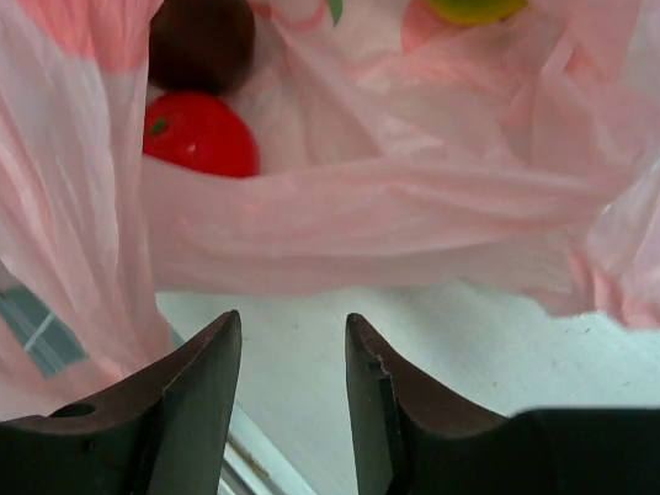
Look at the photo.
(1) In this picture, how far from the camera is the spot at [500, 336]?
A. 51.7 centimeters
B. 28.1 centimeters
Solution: B. 28.1 centimeters
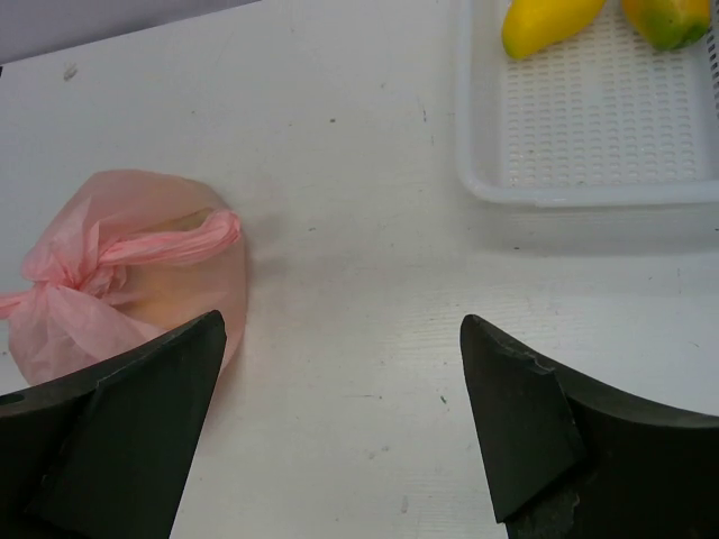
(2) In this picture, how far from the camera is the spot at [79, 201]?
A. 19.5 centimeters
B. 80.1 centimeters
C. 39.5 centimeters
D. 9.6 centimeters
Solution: C. 39.5 centimeters
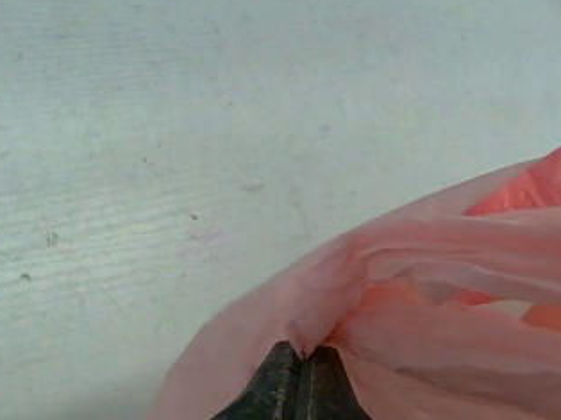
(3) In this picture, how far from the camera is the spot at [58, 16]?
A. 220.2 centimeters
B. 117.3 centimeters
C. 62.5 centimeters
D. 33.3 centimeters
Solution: D. 33.3 centimeters
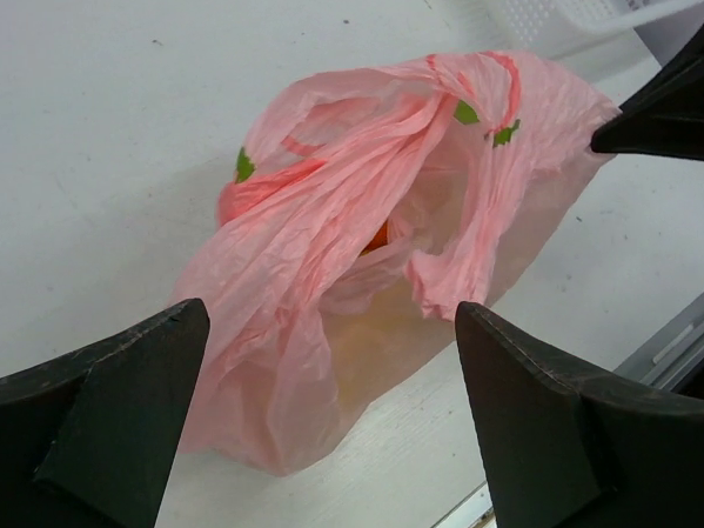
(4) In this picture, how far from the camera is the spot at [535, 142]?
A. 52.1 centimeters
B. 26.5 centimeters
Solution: B. 26.5 centimeters
